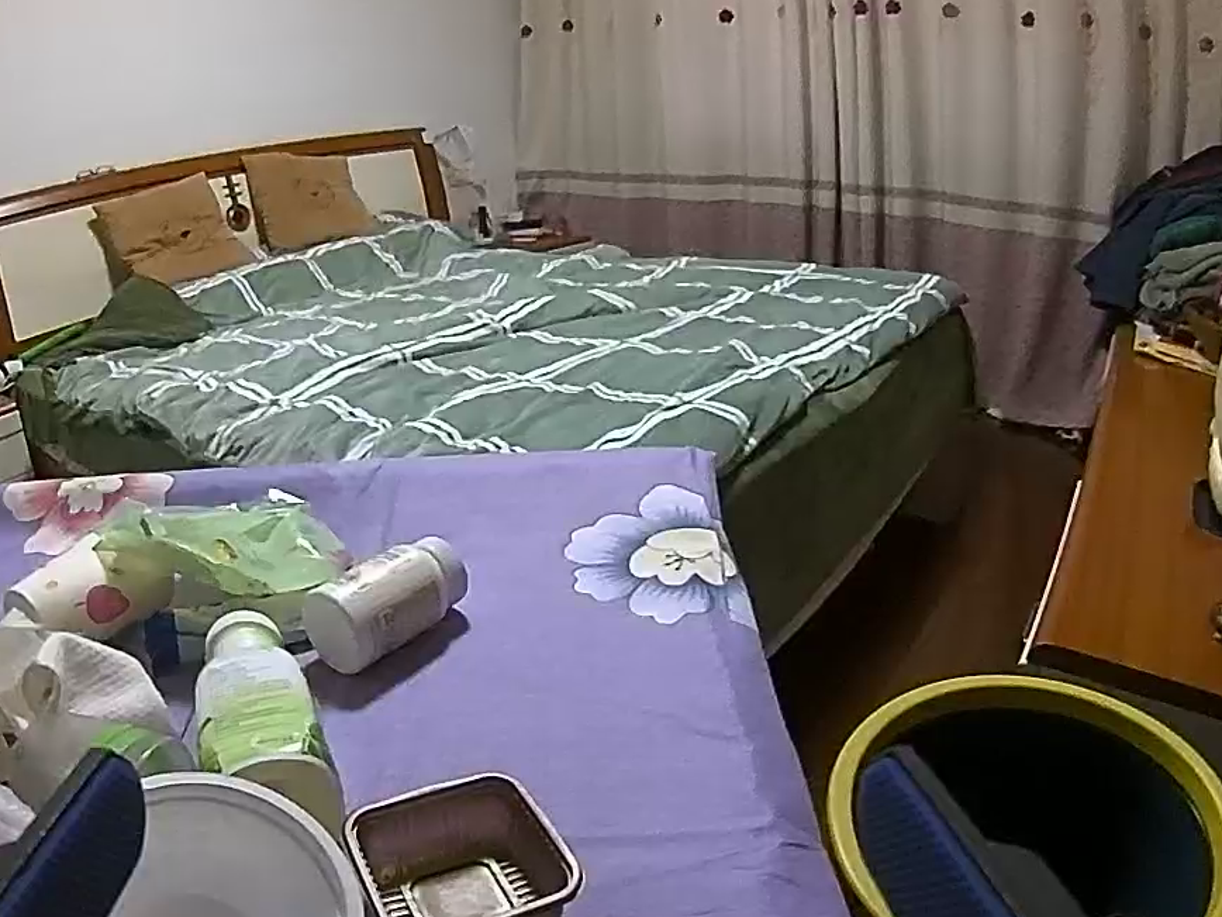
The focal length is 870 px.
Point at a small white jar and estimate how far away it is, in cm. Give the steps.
Location: (389, 603)
Endpoints: (359, 560), (410, 643)
Apparent size = sqrt((410 - 359)**2 + (643 - 560)**2) = 97 px
Physical size ~ 4.8 cm
Depth = focal length * physical size / apparent size = 870 * 4.8 / 97 = 43.1 cm
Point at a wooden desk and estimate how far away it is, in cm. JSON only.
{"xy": [1142, 554], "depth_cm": 75.0}
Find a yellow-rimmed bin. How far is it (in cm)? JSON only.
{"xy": [1043, 807], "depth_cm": 41.7}
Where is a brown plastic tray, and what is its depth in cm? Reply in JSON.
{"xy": [466, 857], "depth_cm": 30.2}
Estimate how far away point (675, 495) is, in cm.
54.7
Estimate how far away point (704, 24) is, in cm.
283.9
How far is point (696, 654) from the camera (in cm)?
41.2
